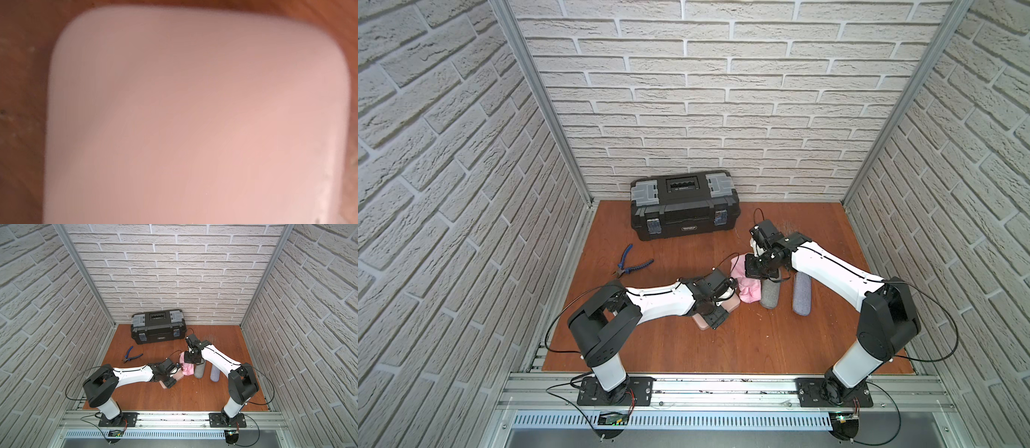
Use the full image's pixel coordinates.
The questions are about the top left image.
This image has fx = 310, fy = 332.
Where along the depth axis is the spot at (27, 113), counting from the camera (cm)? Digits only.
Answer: 10
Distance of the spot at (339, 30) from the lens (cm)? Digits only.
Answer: 10
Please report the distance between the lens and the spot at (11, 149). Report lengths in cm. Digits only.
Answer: 10
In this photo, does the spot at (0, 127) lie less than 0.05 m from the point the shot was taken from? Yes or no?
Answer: No.
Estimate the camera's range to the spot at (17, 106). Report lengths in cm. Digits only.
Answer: 10
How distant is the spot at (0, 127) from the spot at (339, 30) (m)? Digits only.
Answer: 0.11
